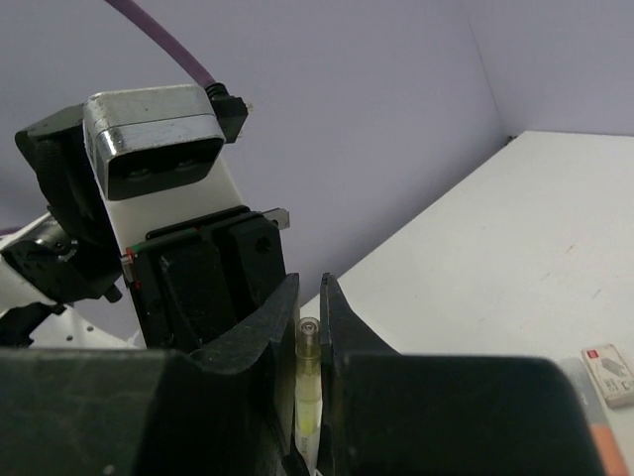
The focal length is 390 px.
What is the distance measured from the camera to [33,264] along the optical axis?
0.24 meters

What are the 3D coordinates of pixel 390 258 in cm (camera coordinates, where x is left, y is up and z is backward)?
(-11.8, -4.2, -70.8)

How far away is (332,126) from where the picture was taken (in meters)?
0.71

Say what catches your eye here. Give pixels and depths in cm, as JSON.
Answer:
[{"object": "small eraser", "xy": [606, 375], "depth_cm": 36.3}]

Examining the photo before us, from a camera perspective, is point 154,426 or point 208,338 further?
point 208,338

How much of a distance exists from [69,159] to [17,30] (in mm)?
476

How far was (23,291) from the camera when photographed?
0.875 feet

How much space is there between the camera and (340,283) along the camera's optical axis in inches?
28.71

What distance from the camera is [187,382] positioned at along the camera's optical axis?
35 millimetres

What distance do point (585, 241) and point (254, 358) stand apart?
568 millimetres

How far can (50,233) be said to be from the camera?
235mm

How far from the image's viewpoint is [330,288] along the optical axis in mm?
129

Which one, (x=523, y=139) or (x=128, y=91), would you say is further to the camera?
(x=523, y=139)

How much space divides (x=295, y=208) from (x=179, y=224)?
55.5cm

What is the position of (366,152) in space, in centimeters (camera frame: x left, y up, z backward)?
(-7.8, 15.9, -75.0)

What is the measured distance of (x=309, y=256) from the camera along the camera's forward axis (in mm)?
762

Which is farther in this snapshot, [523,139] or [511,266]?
[523,139]

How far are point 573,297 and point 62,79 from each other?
72.3 cm
